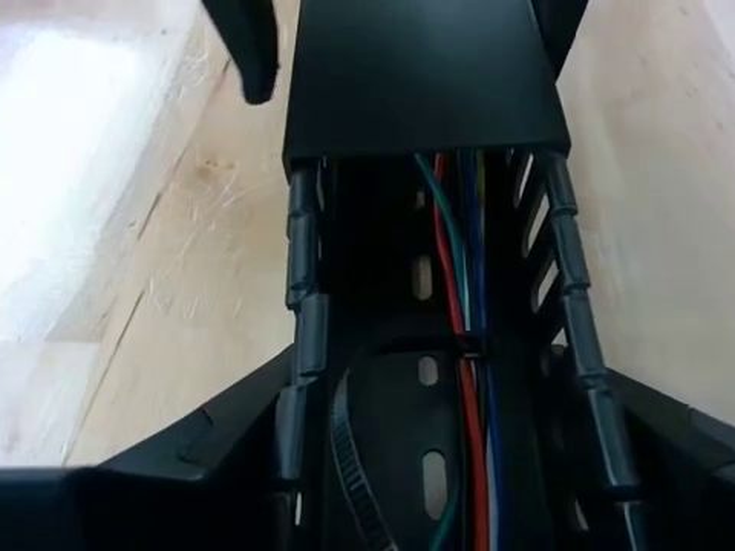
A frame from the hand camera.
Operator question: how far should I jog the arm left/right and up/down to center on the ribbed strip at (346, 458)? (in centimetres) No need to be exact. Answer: left: 2cm, down: 1cm
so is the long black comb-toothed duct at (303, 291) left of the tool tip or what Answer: yes
